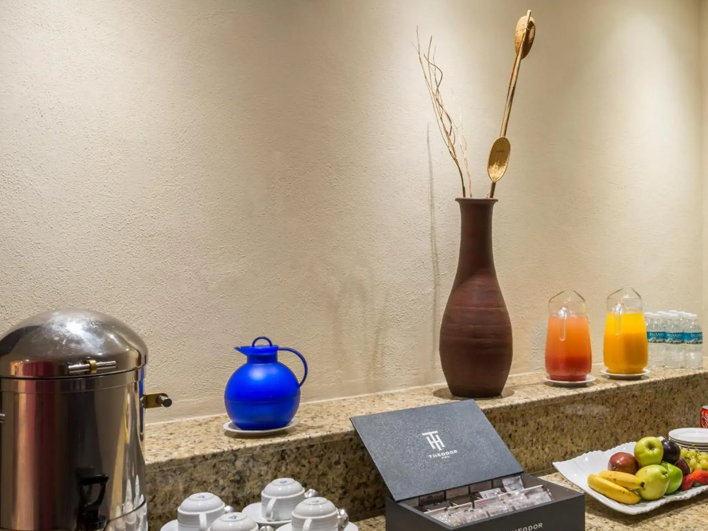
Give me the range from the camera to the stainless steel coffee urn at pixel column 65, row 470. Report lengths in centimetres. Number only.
143.8

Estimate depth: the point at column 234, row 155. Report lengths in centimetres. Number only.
206.6

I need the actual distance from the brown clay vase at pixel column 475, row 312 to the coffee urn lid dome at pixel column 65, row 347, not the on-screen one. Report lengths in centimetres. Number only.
97.9

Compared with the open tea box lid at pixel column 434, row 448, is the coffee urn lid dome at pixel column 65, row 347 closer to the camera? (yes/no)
yes

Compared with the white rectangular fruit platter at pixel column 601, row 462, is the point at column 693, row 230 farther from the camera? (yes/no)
yes

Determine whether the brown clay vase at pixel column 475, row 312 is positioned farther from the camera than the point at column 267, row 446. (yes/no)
yes

